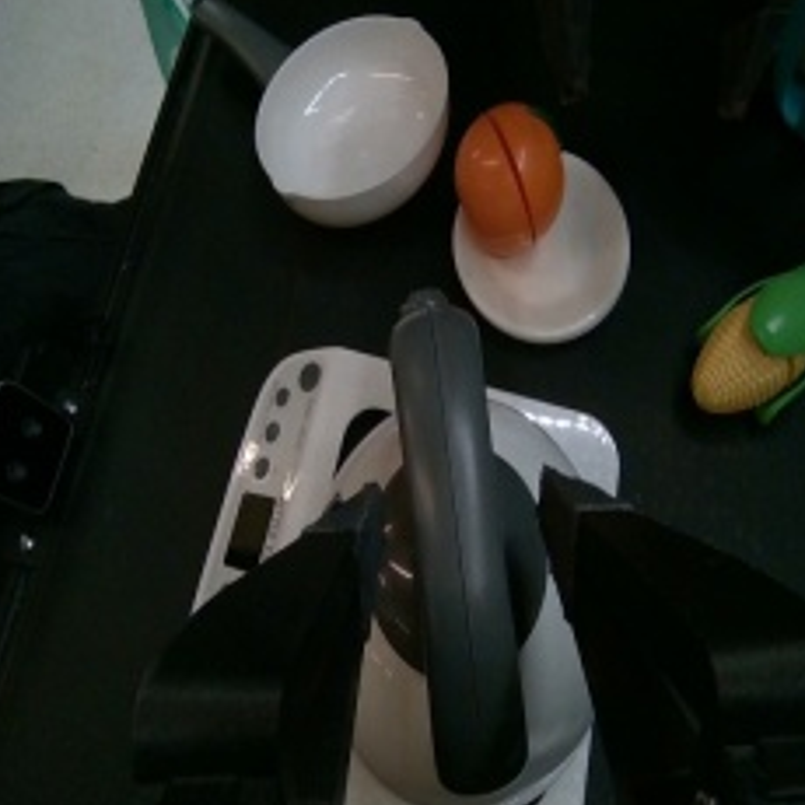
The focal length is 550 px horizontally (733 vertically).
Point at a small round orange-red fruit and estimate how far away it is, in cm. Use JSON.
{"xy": [509, 173], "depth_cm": 25.7}
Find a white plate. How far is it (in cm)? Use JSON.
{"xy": [551, 292], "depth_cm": 27.5}
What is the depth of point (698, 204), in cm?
29.8
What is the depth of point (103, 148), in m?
1.35
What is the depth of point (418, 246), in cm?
31.5
